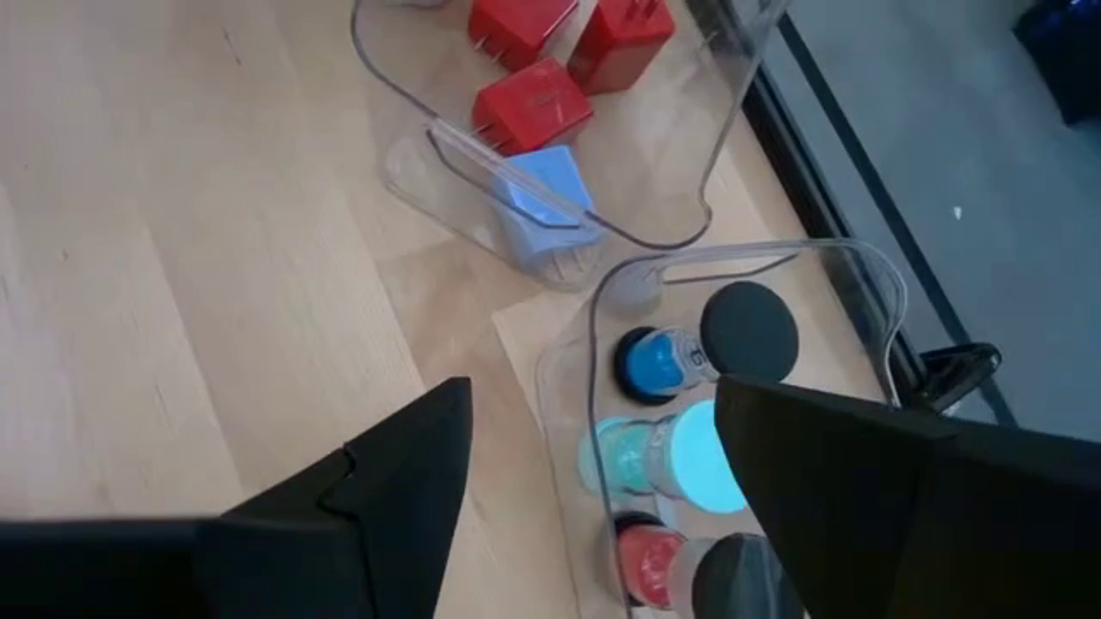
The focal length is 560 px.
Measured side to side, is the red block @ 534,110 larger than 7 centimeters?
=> No.
